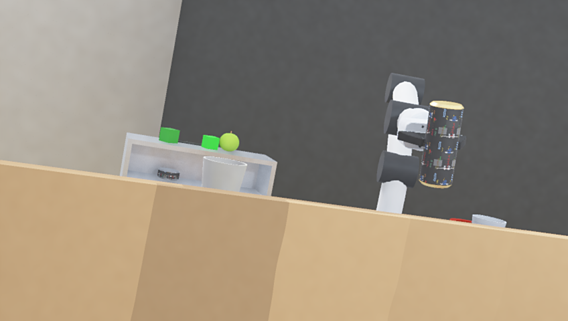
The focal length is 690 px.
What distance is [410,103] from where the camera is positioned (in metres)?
1.32

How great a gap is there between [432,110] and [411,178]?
1.138 feet

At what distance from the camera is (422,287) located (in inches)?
25.87

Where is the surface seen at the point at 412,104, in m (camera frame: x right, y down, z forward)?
(0.243, -0.106, 1.317)

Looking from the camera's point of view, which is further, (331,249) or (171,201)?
(331,249)

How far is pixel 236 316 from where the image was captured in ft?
1.98

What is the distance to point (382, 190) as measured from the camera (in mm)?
1444

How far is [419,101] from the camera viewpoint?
1.52 m

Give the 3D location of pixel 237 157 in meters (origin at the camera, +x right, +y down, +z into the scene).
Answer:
(-0.177, -0.011, 2.637)

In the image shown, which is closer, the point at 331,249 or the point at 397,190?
the point at 331,249

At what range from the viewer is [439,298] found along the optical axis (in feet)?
2.18

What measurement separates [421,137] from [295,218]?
57.0 cm

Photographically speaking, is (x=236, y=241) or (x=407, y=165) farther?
(x=407, y=165)

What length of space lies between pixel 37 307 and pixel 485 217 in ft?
3.42

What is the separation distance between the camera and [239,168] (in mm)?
1259

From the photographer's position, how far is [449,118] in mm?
1080

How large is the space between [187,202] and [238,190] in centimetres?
70.6
